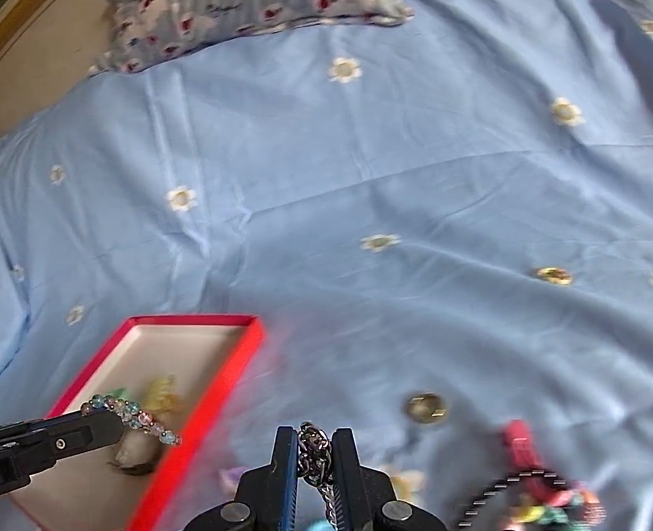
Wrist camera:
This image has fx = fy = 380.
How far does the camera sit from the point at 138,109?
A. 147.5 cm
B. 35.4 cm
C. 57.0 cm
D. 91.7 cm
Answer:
C. 57.0 cm
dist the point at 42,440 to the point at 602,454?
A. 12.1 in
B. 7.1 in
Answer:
A. 12.1 in
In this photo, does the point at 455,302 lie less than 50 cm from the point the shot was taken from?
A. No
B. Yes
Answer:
B. Yes
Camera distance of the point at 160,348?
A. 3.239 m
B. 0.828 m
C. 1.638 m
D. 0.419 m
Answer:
D. 0.419 m
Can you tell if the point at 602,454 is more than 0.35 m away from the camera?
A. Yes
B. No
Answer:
B. No
